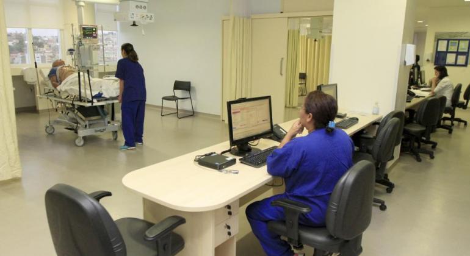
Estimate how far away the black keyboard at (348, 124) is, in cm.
366.8
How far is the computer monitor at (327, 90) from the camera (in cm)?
383.6
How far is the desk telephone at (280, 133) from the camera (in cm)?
303.5
